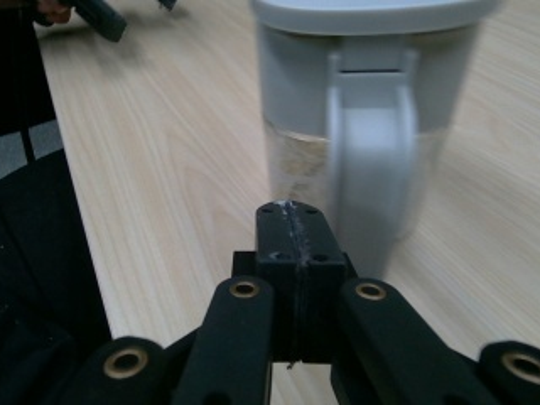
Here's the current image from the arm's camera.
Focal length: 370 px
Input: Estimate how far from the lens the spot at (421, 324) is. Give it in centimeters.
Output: 6.3
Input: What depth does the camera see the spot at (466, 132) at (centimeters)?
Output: 23.1
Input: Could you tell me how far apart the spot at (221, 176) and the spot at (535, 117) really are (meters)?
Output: 0.198
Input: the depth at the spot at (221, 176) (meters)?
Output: 0.219
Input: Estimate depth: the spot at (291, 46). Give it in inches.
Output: 3.8
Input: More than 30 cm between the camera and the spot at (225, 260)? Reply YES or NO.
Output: NO.
